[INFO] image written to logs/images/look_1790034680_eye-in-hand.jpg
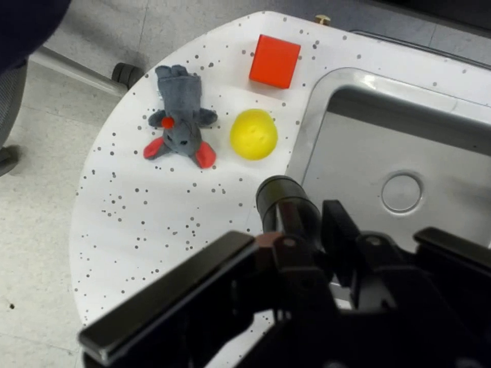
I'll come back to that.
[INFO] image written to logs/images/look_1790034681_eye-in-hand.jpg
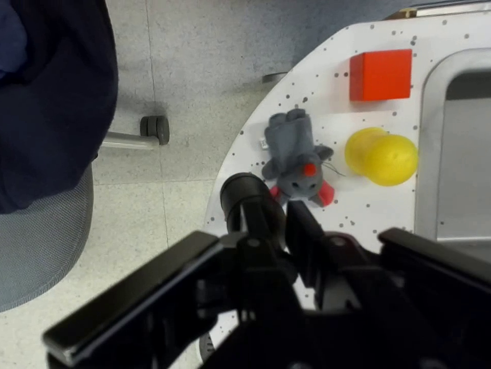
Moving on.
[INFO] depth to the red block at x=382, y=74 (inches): 9.2
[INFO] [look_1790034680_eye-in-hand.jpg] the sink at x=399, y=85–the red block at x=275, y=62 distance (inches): 3.9
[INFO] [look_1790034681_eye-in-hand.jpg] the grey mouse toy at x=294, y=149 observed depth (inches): 9.8
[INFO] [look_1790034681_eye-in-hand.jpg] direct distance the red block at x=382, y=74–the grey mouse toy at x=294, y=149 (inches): 2.7
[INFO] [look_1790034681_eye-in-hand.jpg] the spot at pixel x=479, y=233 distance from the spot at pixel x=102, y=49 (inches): 15.0
